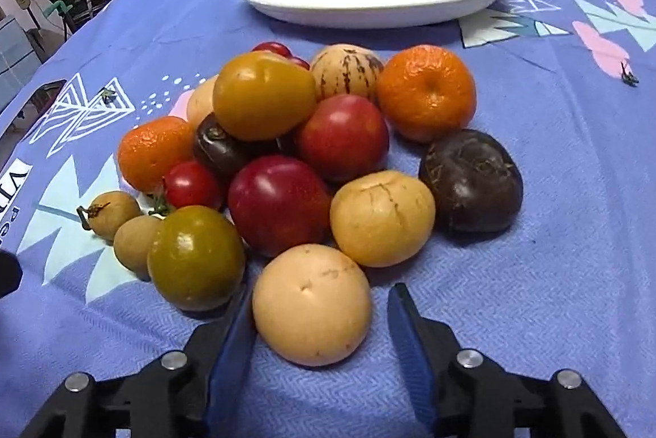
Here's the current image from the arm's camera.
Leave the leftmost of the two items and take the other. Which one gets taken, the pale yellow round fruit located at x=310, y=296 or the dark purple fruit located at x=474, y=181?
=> the dark purple fruit
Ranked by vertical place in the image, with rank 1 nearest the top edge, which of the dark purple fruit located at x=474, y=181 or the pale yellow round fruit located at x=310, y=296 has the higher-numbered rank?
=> the pale yellow round fruit
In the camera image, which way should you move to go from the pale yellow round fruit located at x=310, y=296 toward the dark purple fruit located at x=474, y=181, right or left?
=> right
